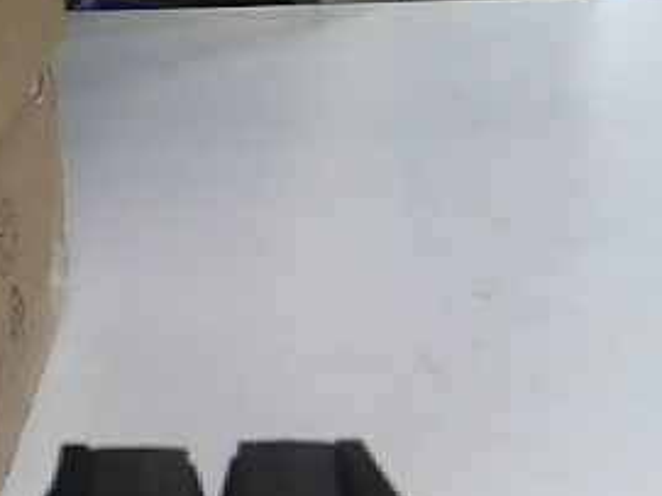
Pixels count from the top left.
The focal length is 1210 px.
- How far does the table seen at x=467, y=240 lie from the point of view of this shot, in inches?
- About 19.2 inches from the camera.
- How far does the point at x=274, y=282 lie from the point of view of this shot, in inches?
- About 18.3 inches from the camera.
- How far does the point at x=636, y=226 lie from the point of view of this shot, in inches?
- About 19.5 inches from the camera.
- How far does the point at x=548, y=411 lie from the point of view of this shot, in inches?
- About 15.7 inches from the camera.
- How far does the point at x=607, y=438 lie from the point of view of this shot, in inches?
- About 15.3 inches from the camera.
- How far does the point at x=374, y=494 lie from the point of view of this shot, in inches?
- About 4.0 inches from the camera.
